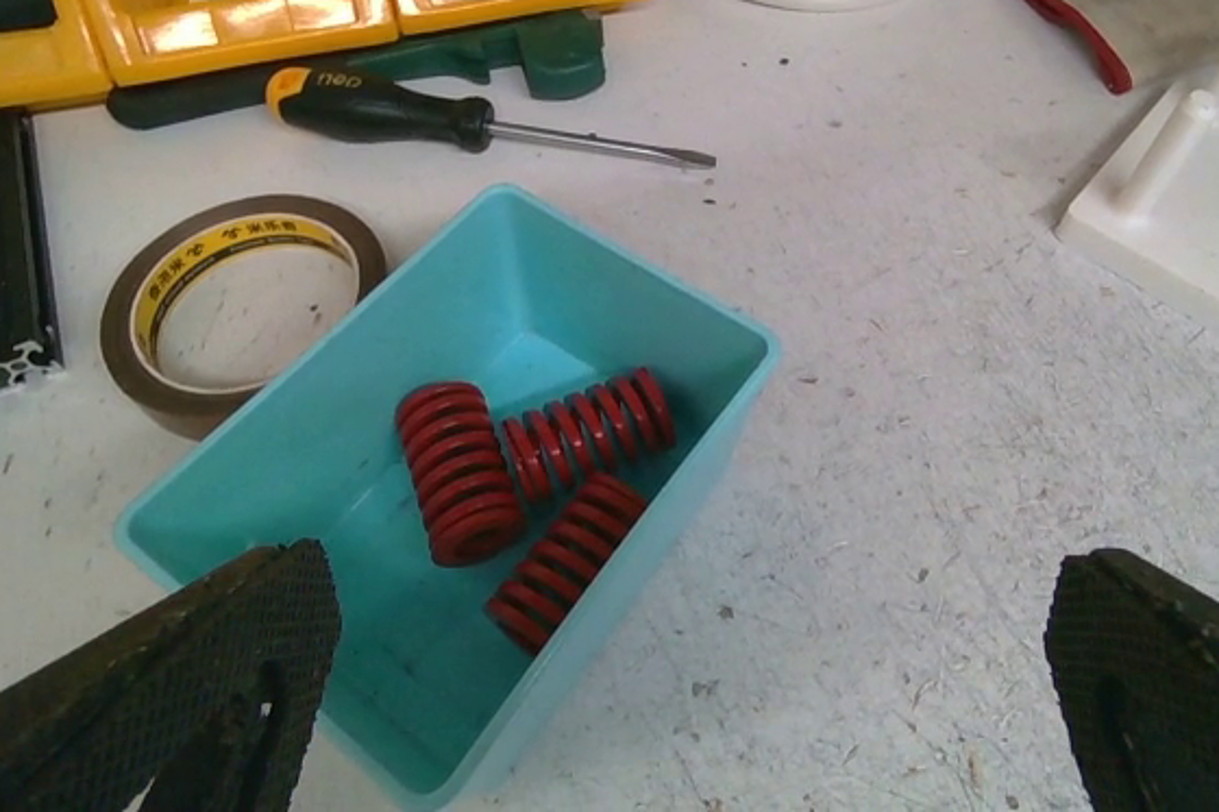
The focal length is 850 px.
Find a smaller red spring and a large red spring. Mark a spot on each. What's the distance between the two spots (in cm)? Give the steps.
Smaller red spring: pixel (538, 595), depth ≈ 23.4 cm
Large red spring: pixel (617, 421), depth ≈ 27.0 cm
Difference across the image ≈ 4.7 cm
Depth difference = 27.0 - 23.4 = 3.6 cm
Distance = √(difference across the image² + depth difference²) = √(4.7² + 3.6²) = 5.9 cm
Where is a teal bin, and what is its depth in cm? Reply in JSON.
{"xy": [519, 301], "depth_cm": 30.4}
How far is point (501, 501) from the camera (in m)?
0.25
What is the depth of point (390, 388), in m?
0.27
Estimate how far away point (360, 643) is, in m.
0.25
